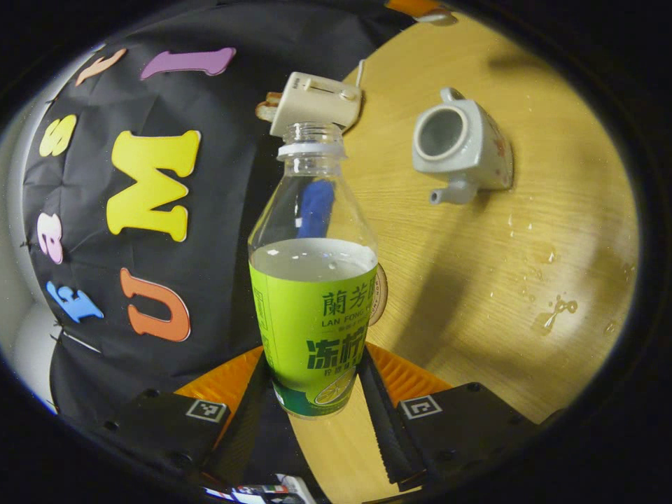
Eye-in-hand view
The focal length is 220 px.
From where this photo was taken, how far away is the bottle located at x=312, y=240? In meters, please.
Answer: roughly 0.084 m
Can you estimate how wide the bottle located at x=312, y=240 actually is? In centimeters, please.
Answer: roughly 5.2 cm
